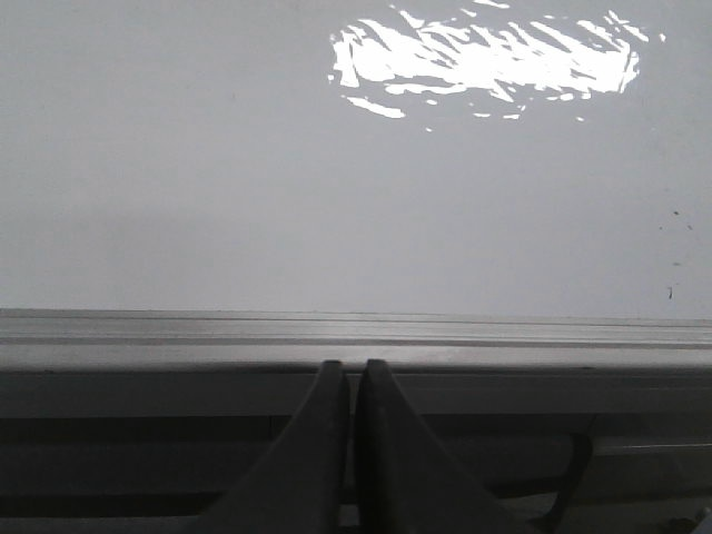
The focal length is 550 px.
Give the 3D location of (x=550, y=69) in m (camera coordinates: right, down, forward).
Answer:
(0.078, -0.070, 0.222)

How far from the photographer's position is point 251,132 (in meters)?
0.204

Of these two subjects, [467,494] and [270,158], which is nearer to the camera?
[467,494]

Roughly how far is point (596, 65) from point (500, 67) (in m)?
0.041

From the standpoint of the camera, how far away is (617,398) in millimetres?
200

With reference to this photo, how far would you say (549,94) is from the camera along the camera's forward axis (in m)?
0.219

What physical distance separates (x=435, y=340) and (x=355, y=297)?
0.107 feet

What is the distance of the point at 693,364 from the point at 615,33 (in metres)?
0.133

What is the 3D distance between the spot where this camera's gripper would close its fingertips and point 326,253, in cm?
9.1

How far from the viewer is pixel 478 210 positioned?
20.9cm

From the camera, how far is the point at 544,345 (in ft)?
0.654

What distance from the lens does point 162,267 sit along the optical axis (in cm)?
19.5

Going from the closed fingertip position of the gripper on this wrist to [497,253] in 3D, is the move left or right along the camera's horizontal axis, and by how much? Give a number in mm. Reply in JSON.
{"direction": "right", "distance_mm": 54}

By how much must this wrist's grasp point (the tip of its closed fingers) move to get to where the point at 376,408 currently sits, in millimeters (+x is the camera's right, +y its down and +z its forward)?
(4, -6, -26)

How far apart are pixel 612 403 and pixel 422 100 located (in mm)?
132

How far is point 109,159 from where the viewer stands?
0.650ft

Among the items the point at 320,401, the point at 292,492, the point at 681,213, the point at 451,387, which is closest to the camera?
the point at 292,492

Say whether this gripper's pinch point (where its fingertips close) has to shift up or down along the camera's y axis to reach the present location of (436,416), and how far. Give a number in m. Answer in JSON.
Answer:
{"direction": "down", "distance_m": 0.028}

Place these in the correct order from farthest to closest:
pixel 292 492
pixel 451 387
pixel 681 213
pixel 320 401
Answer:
1. pixel 681 213
2. pixel 451 387
3. pixel 320 401
4. pixel 292 492

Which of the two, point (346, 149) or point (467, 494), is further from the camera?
point (346, 149)

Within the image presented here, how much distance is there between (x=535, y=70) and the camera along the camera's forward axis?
0.221 metres

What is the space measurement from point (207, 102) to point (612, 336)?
0.173 metres

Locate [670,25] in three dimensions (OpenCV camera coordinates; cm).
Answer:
(12.9, -9.0, 22.8)

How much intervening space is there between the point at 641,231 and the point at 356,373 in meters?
0.159

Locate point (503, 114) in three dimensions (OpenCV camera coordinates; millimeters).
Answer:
(57, -51, 216)

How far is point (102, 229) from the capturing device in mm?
195

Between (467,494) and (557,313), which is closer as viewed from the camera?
(467,494)
